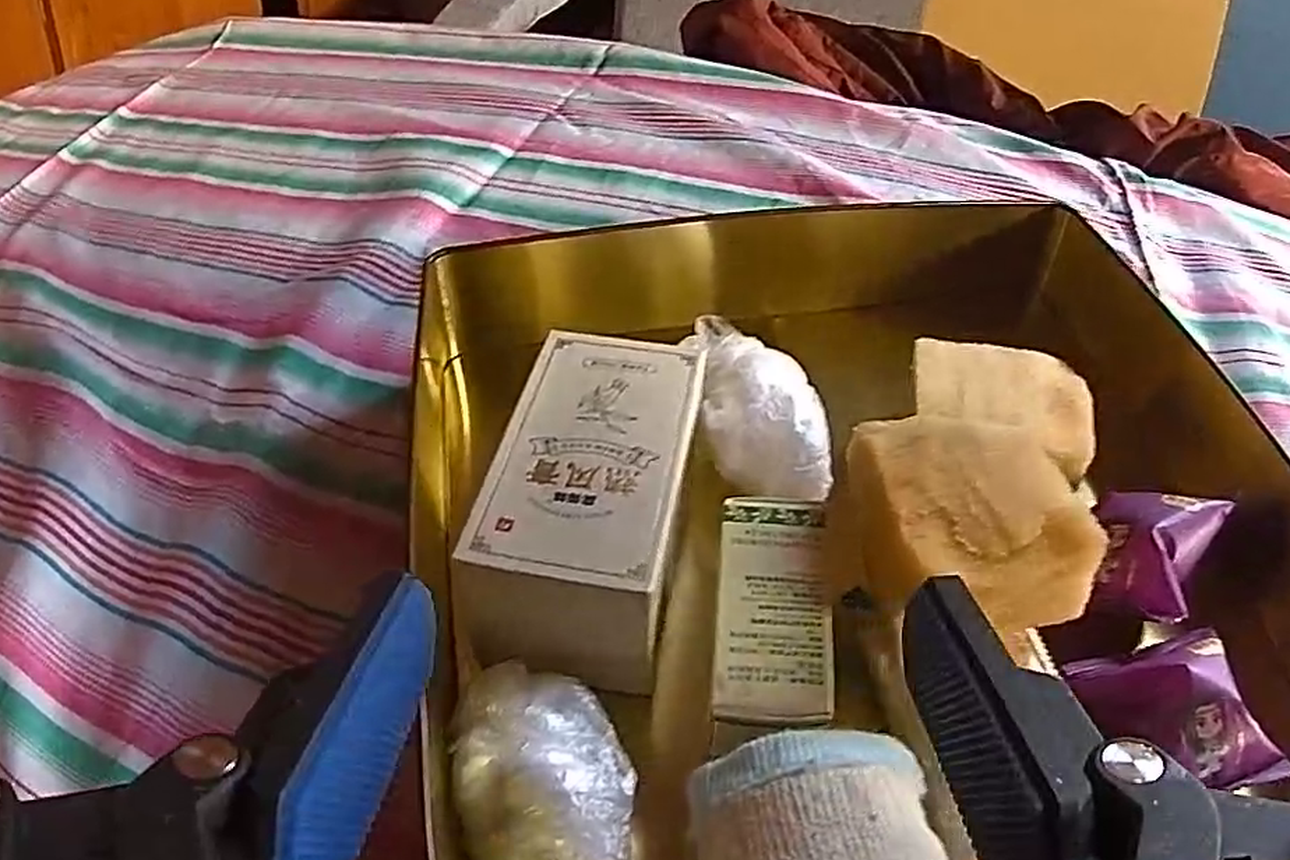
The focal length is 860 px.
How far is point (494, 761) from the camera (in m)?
0.18
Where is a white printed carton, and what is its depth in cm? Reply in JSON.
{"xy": [581, 500], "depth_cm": 22.3}
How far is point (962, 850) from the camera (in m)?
0.18
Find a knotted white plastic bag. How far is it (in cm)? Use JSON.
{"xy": [762, 416], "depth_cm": 27.3}
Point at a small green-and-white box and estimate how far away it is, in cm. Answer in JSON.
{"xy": [776, 612], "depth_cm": 21.8}
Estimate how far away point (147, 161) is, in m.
0.47
